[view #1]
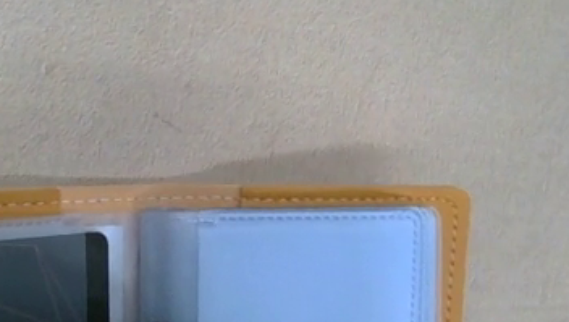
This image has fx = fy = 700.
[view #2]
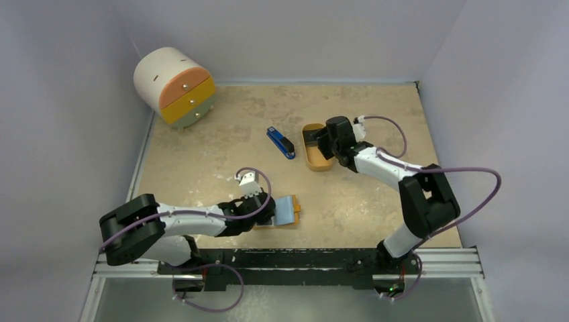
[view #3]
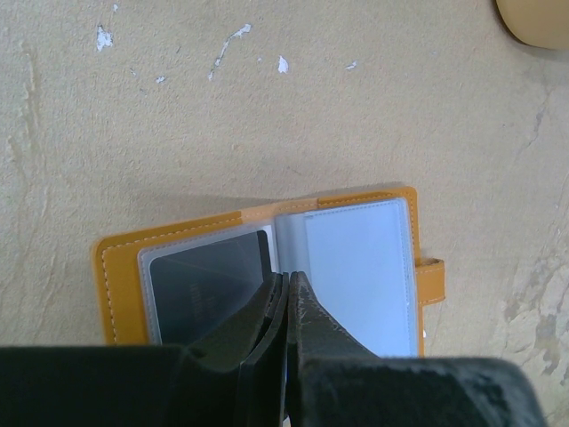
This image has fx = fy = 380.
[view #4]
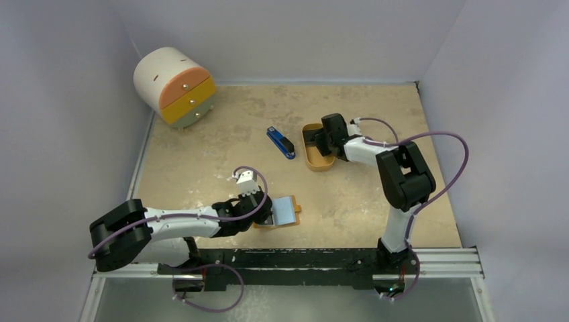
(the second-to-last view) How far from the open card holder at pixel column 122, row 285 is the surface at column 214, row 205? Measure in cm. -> Approx. 4.9 cm
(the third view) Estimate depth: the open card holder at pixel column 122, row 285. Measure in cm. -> Approx. 13.1 cm
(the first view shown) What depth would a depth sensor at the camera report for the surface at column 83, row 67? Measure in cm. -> Approx. 14.4 cm
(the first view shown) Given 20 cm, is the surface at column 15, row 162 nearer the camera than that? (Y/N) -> Y
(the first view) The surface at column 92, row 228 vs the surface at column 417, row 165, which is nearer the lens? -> The surface at column 92, row 228
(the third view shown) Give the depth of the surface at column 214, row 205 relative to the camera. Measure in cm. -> Approx. 16.3 cm
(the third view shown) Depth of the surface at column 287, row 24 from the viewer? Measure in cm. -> Approx. 17.1 cm
